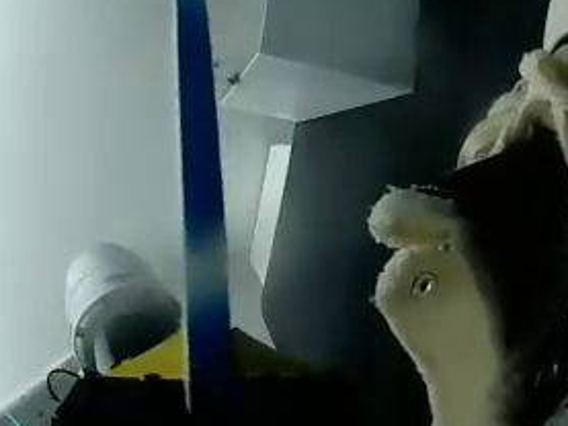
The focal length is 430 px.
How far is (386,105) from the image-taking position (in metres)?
0.409

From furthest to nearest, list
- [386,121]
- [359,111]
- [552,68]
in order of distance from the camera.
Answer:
[359,111], [386,121], [552,68]

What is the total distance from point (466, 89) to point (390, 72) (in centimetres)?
8.6

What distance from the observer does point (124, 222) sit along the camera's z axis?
5.078 ft

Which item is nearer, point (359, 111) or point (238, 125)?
point (359, 111)

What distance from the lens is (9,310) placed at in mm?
1510

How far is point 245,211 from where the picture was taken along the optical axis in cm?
167.2

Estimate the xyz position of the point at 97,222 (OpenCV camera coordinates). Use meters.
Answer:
(-0.702, 0.042, 1.526)

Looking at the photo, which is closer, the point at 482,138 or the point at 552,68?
the point at 552,68

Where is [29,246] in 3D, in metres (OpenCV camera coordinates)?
(-0.991, 0.150, 1.486)

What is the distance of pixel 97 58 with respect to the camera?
1.414 meters

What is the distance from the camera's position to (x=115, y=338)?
10.05 inches

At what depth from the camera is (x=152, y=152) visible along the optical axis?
1524mm

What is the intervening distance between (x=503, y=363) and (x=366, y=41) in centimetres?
30.7

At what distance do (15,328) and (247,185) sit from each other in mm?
1163

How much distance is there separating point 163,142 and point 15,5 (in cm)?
83.4

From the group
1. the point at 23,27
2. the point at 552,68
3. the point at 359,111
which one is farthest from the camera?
the point at 23,27

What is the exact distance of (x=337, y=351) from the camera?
1.420ft

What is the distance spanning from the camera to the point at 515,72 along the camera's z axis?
0.759ft

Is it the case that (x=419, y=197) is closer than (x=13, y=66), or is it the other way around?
(x=419, y=197)

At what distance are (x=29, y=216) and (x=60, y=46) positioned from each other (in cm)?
67.6

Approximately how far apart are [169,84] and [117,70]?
0.663 ft

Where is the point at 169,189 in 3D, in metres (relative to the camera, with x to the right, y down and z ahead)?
(-0.425, -0.086, 1.562)
